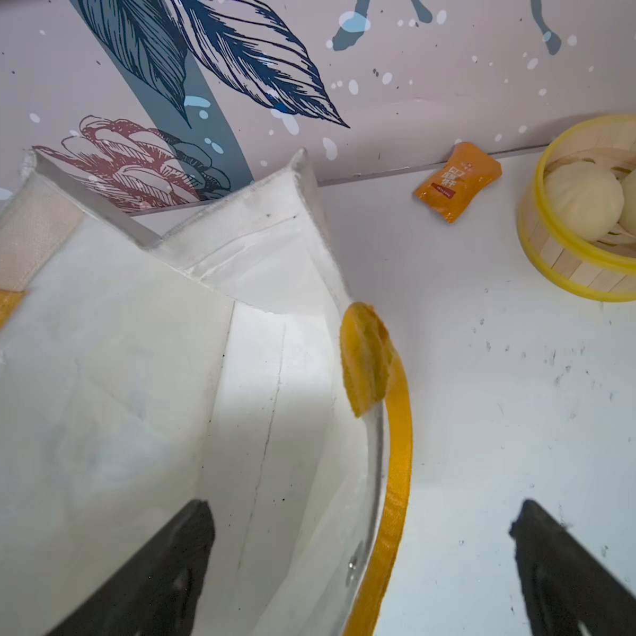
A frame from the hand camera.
If the photo is rotated 90 degrees clockwise, which ends up farther left: the bamboo steamer or the pouch? the pouch
In this frame rotated by 180 degrees, is the orange sachet at <456, 182> to the right or left of the bamboo steamer? right
If a depth cutoff kept only the closer of the pouch and the orange sachet at <456, 182>, would the pouch be cut out? no
Which vertical edge of the frame is not the closest one to the bamboo steamer, right or left? left
If the pouch switched sides relative to the gripper, would it end up on the camera's right? yes
If the frame were rotated by two half-turns, where would the orange sachet at <456, 182> sit relative to the pouch, left or right? right
